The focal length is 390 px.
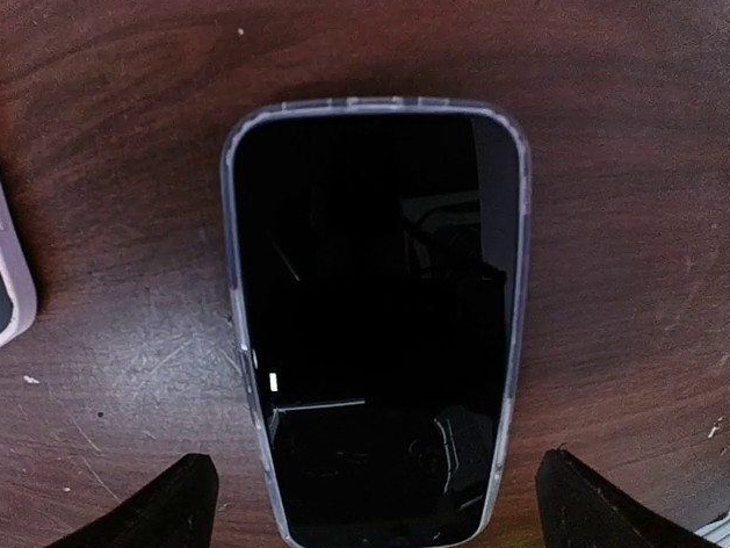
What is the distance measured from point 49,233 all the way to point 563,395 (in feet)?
0.591

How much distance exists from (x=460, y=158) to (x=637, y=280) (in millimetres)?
74

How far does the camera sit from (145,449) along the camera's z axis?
0.401ft

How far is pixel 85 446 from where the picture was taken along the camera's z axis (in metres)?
0.123

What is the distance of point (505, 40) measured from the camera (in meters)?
0.089

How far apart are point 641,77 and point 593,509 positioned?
0.395 feet

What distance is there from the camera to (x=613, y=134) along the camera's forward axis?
9.6 cm

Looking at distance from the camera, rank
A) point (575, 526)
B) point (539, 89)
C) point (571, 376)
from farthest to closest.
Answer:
point (571, 376) → point (539, 89) → point (575, 526)

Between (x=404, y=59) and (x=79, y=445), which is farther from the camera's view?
(x=79, y=445)

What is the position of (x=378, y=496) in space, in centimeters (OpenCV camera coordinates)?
(0.4, 7.4, 11.6)

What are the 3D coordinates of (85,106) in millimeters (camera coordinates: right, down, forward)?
(-84, -50, 90)

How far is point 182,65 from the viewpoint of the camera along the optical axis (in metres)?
0.089

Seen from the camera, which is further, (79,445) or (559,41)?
(79,445)

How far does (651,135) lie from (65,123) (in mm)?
182

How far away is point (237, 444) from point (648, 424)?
0.161 meters

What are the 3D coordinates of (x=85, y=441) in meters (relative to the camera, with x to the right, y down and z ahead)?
(-0.114, 0.068, 0.122)

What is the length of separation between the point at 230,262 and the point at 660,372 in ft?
0.507

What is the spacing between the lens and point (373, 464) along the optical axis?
0.114 metres

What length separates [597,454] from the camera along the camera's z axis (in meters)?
0.128

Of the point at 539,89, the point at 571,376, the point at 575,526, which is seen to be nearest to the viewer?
the point at 575,526

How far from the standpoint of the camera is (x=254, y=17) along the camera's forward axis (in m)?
0.086

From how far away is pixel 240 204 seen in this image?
9.1cm
